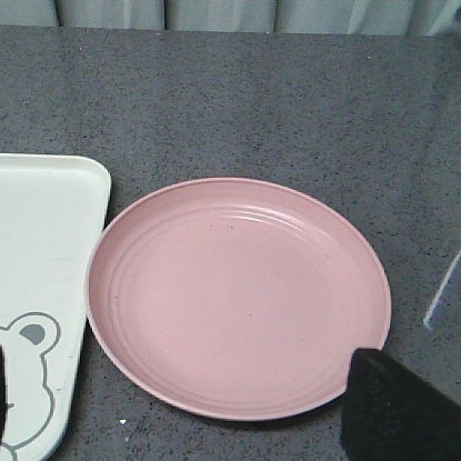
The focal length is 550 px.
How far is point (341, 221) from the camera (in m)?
0.400
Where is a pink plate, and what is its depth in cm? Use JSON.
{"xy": [236, 293], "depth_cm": 38.4}
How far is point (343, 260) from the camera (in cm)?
38.9
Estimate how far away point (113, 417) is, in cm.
32.6
